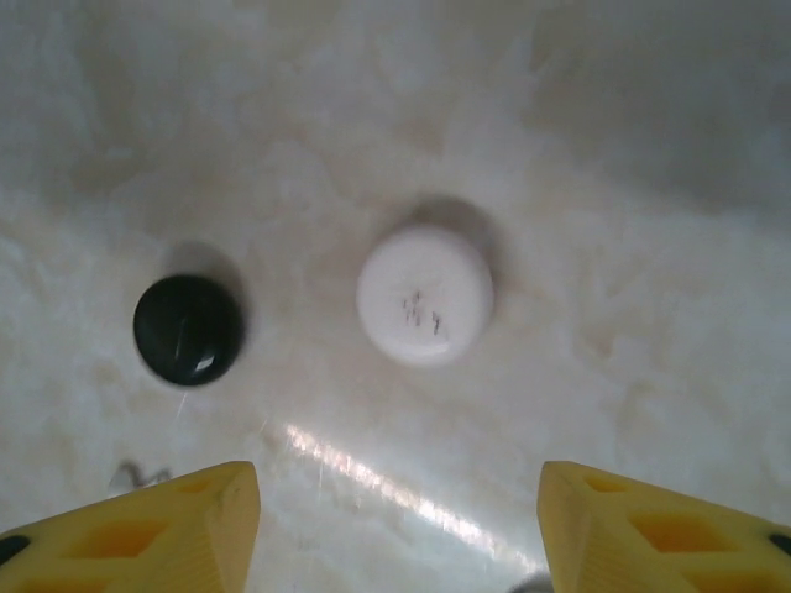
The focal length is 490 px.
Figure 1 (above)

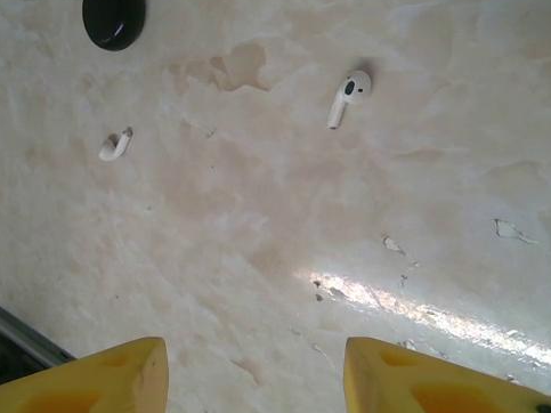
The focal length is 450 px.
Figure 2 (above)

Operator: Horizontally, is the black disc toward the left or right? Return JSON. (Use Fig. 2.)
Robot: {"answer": "left"}
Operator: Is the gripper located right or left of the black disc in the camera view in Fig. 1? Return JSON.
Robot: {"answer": "right"}
